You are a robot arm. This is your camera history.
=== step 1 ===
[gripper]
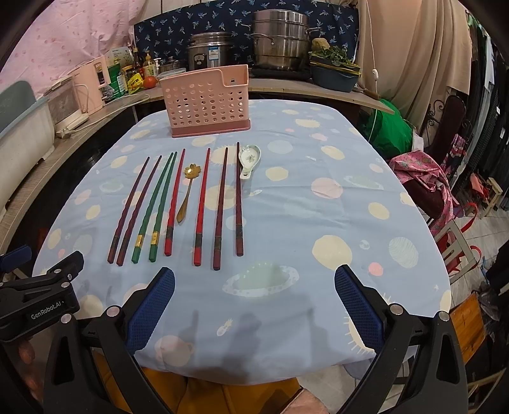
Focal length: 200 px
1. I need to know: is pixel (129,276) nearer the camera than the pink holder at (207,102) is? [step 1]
Yes
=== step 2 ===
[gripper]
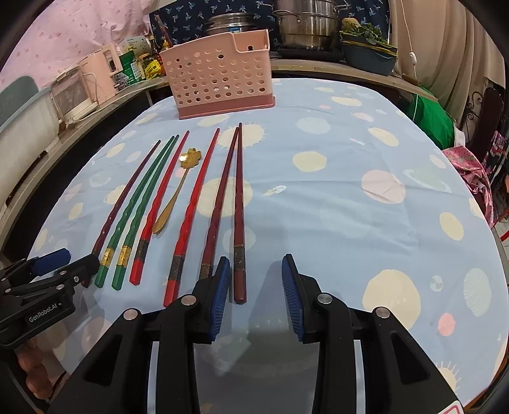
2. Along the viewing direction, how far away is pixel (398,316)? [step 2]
9 centimeters
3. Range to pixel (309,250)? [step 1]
21 centimeters
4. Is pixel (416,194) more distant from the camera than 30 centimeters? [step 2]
No
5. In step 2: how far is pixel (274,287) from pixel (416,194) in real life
16 centimeters
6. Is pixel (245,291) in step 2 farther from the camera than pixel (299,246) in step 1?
No
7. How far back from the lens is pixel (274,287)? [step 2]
12 centimeters
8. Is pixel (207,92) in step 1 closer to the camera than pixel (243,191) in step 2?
No
